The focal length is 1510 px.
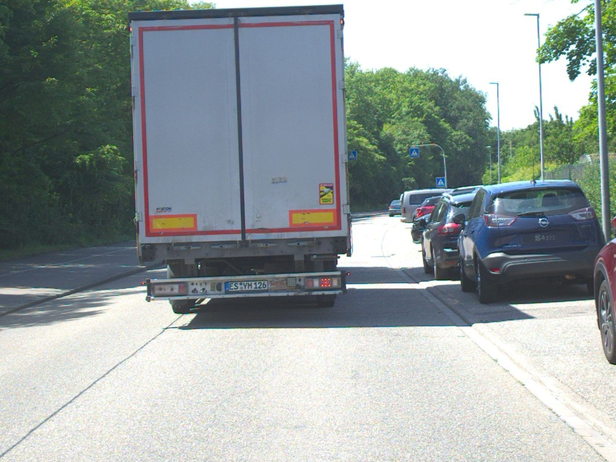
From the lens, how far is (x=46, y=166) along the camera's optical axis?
2017 inches

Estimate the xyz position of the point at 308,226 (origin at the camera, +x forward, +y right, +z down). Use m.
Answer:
(17.48, 0.01, -0.06)

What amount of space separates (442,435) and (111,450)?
212cm

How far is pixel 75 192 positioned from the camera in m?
57.6

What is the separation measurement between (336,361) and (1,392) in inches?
121

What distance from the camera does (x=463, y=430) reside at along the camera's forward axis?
969 cm

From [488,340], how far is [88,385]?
4737 millimetres

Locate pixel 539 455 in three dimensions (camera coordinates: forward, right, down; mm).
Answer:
(8630, 1326, 1278)

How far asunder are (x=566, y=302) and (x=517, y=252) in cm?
100

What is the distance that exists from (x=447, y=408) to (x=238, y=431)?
169cm

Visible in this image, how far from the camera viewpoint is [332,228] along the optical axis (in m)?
17.5

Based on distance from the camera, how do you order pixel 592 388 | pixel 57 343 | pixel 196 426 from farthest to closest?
pixel 57 343, pixel 592 388, pixel 196 426

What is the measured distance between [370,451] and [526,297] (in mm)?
11759

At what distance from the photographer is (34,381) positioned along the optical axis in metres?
13.3

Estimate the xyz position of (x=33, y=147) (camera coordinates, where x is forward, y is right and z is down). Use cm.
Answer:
(5093, -928, -280)

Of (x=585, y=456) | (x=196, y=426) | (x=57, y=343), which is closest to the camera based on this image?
(x=585, y=456)

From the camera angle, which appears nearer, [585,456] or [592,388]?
[585,456]

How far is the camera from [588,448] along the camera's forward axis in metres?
8.92

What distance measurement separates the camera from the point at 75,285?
2959 centimetres

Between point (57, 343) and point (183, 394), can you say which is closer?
point (183, 394)

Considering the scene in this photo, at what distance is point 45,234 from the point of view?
156 feet

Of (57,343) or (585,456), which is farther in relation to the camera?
(57,343)

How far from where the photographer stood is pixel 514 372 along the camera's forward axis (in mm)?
12748
